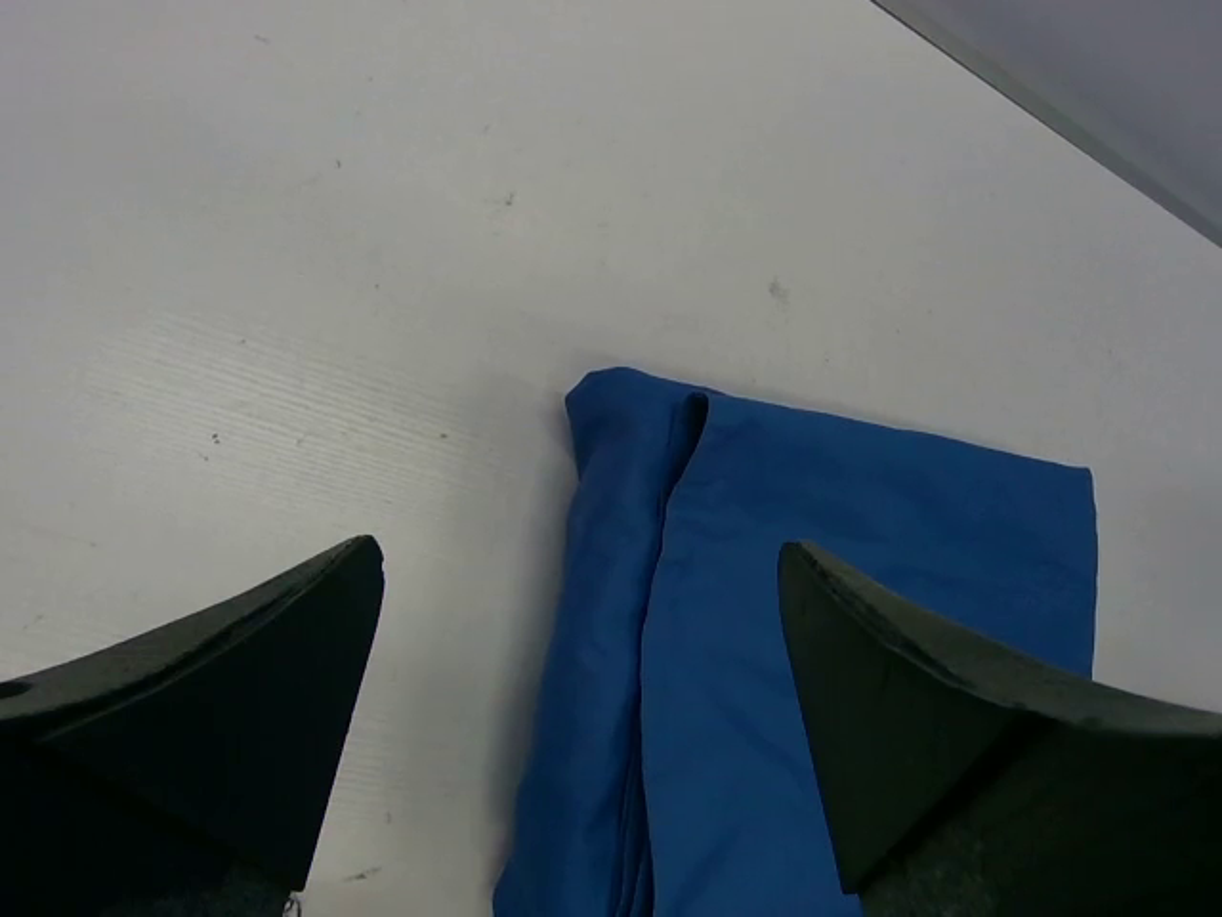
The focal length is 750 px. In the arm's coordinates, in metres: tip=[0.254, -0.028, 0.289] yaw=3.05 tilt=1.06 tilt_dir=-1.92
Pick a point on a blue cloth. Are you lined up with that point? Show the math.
Blue cloth: at (669, 797)
Spot straight below the gripper: (394, 553)
Offset right in the image ≈ 0.115 m
Offset up in the image ≈ -0.110 m
Image right, in the arm's axes = (cos(yaw), sin(yaw)) = (cos(3.05), sin(3.05)) = (-0.996, 0.091)
Image up, in the arm's axes = (-sin(yaw), cos(yaw)) = (-0.091, -0.996)
Move = offset right × image right + offset up × image up = 0.115 × (-0.996, 0.091) + (-0.110) × (-0.091, -0.996) = (-0.105, 0.120) m
Goal = tip + move = (0.254, -0.028) + (-0.105, 0.120) = (0.149, 0.092) m
Distance to move = √((-0.105)² + 0.120²) = 0.159 m
Lined up (within 0.02 m)? 0.159 ≥ 0.02, so no
